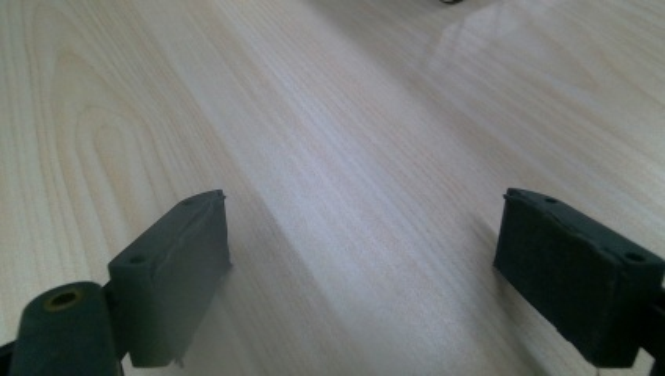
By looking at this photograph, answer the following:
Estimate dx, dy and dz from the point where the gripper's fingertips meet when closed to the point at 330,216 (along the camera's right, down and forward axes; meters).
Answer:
(-0.009, 0.003, 0.027)

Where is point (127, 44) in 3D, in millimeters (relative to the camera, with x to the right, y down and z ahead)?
(-118, -84, 195)

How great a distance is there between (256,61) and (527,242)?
0.159 metres

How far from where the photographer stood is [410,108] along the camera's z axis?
0.552 feet

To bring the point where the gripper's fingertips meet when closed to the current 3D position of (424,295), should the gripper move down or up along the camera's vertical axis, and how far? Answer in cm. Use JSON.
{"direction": "down", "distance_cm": 3.1}

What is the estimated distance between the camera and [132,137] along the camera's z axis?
6.38 inches

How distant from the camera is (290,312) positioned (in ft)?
0.399

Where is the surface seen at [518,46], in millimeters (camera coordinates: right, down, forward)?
(105, -80, 190)

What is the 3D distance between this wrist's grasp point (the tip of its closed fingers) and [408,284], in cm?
3.6

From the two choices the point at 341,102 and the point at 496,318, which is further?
the point at 341,102

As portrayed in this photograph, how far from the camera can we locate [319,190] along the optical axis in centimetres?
14.6

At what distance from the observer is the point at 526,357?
113 mm

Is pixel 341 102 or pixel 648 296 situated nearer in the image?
pixel 648 296

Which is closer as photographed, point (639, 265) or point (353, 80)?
point (639, 265)

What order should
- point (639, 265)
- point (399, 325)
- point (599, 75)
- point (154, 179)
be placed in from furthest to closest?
point (599, 75) > point (154, 179) > point (399, 325) > point (639, 265)

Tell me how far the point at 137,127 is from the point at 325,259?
0.114 m

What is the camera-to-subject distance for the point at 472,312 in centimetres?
12.1

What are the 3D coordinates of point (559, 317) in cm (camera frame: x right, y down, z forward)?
(5.3, 3.0, 7.9)

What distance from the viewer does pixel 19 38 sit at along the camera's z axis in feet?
0.655

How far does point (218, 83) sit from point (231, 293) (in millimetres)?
110

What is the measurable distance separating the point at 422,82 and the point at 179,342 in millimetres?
159

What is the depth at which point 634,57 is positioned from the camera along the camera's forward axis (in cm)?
18.3

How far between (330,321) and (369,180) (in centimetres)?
6.0

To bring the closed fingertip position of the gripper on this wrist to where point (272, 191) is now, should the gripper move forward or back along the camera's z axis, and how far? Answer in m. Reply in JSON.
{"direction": "forward", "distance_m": 0.034}

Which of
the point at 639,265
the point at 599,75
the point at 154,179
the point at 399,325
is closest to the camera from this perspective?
the point at 639,265

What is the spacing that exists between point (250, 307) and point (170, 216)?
0.184 ft

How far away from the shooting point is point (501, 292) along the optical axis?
0.407 ft
